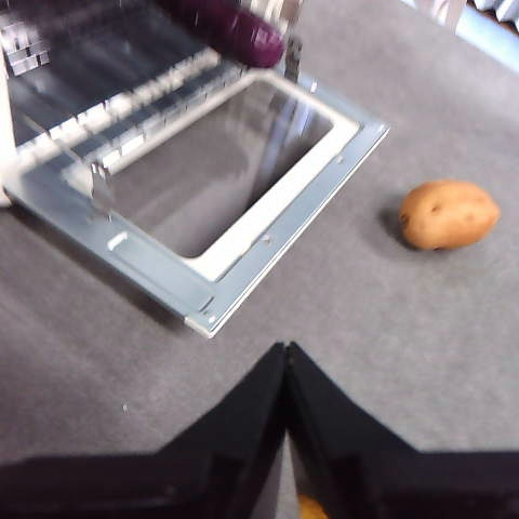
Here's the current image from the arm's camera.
### How wide must the gripper open to fit around the potato near x=443, y=213? Answer in a sentence.
Measured across, the potato near x=443, y=213 comes to 0.060 m.

### Next: overall length of the potato near x=443, y=213. Answer in a sentence.
The longest side of the potato near x=443, y=213 is approximately 0.091 m.

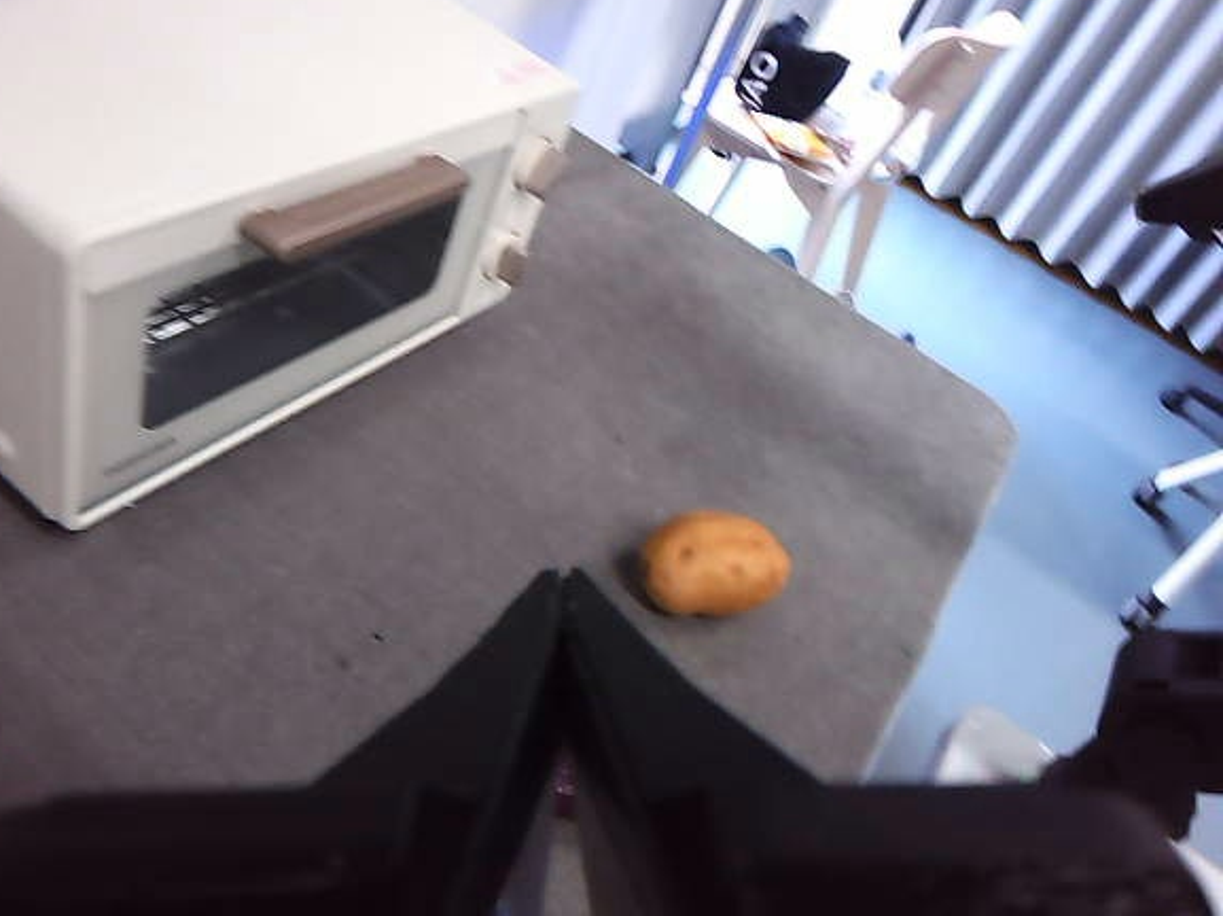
### How wide must the gripper open to fit around the brown potato? Answer in a sentence.
Measured across, the brown potato comes to 0.061 m.

### Next: overall length of the brown potato. Answer in a sentence.
The longest side of the brown potato is approximately 0.091 m.

